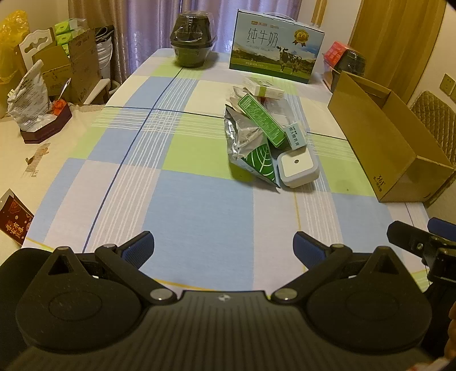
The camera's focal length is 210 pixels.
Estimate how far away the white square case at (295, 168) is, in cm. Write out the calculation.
Real span: about 6.5 cm
Edges: (278, 173), (318, 162)
Span in pixels = sqrt((318 - 278)^2 + (173 - 162)^2) = 41 px
Depth = focal length * real span / span in pixels = 210 * 6.5 / 41 = 33.3 cm
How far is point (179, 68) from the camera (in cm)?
58.5
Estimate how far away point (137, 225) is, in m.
0.263
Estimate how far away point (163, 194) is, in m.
0.301
